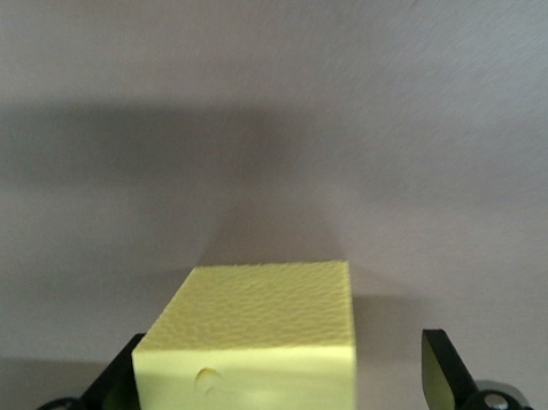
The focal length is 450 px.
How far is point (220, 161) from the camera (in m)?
0.166
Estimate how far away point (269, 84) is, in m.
0.161
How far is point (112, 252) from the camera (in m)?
0.175
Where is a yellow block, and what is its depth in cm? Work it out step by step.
Pixel: (245, 364)
Endpoints: (132, 356), (354, 356)
Size in the image = 354 - 132 = 222 px
Real size: about 5.8 cm
Distance from the camera = focal length * real size / size in the image = 450 * 5.8 / 222 = 11.8 cm
